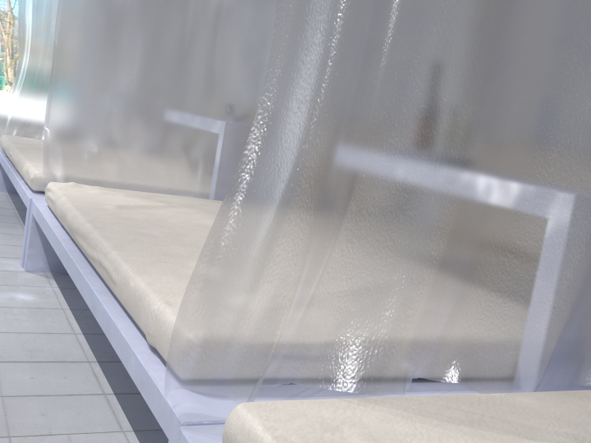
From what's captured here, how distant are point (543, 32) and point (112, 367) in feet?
5.00

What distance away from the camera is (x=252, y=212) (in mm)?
1167

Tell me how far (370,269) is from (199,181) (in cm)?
221

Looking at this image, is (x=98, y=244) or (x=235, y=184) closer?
(x=235, y=184)

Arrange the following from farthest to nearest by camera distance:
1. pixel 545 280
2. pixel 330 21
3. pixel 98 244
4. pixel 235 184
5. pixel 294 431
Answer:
pixel 98 244 → pixel 545 280 → pixel 235 184 → pixel 330 21 → pixel 294 431

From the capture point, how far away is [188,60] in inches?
129

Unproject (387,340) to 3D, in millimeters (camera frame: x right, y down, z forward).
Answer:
(158, 206, 1244)

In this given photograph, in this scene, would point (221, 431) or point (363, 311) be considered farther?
point (363, 311)

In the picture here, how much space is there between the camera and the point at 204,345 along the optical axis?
1184 mm

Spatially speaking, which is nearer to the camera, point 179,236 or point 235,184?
point 235,184

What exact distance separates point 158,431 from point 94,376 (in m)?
0.37

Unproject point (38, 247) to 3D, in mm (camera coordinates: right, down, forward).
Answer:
(-1065, 108, 3110)

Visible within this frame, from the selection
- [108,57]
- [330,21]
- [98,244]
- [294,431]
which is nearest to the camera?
[294,431]

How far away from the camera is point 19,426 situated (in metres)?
1.72

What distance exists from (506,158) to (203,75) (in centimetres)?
222

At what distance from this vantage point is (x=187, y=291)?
3.79ft

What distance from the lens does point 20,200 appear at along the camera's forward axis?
487 centimetres

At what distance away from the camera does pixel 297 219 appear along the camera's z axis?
3.71ft

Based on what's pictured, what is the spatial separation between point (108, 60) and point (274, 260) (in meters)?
2.27

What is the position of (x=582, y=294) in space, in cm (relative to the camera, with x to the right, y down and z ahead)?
(58, 15, 143)

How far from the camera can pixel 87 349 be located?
230 centimetres

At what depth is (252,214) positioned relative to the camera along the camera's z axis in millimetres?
1166

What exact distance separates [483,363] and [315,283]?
16.6 inches
